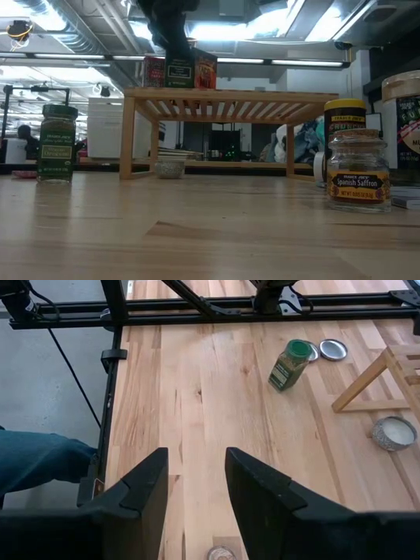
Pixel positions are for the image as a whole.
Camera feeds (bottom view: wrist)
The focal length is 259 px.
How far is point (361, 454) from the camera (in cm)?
46.9
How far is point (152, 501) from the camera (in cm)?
6.7
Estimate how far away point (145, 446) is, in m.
0.490
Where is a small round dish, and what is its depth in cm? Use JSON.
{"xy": [395, 432], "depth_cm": 45.3}
